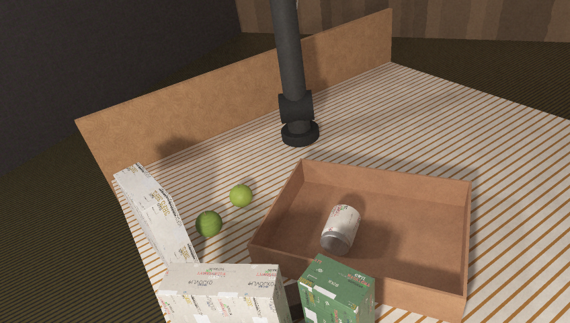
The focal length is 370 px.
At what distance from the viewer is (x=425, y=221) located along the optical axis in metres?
0.82

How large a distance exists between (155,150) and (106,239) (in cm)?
95.2

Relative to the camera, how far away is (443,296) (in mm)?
598

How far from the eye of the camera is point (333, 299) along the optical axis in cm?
51.4

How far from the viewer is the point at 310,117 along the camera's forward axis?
1.08 m

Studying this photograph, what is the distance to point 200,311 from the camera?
518 millimetres

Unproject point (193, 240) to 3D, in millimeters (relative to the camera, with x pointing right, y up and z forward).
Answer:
(-218, -188, 875)

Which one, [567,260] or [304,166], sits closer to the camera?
[567,260]

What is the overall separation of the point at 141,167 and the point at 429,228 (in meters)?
0.63

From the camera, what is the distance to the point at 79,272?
1706mm

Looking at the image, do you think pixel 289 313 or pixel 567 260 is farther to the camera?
pixel 567 260

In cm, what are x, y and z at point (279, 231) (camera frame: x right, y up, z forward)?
(-1.3, -16.2, 85.5)

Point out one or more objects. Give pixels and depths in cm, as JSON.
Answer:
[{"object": "box", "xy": [156, 215], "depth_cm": 67.8}, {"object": "jar", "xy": [340, 229], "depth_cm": 74.6}]

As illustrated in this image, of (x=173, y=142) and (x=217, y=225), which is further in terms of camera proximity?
(x=173, y=142)

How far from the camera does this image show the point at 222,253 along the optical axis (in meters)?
0.83

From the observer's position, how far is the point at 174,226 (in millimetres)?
714

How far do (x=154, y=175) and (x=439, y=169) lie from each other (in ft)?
2.66

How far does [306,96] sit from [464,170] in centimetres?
46.4
